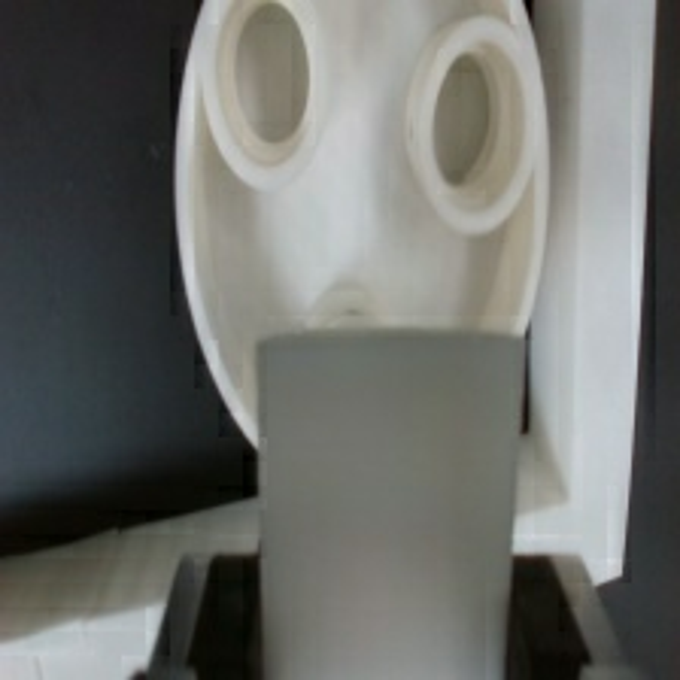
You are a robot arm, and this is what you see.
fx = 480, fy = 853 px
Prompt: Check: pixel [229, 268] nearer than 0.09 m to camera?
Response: No.

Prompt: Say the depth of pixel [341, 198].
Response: The camera is 0.151 m from pixel [341, 198].

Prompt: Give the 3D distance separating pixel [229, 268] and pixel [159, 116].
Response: ~0.035 m

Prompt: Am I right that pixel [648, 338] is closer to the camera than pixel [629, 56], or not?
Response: No.

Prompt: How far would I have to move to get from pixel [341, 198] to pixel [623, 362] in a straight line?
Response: Roughly 0.089 m.

